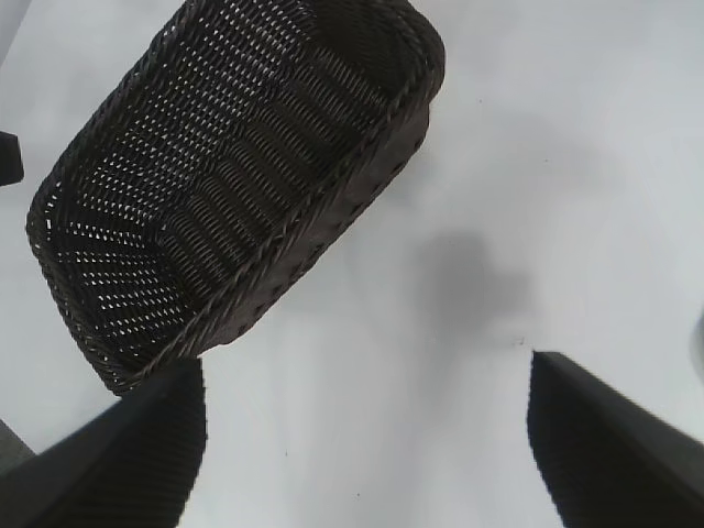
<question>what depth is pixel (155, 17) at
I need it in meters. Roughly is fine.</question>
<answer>Approx. 0.54 m</answer>
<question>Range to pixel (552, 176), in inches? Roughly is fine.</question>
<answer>Approx. 14 in</answer>
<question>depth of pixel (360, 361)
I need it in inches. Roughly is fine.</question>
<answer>Approx. 14 in</answer>
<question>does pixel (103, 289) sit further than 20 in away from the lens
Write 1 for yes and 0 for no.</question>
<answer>0</answer>
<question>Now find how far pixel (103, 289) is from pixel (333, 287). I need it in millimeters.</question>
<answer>Approx. 153 mm</answer>
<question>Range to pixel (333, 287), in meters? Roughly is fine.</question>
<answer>Approx. 0.38 m</answer>
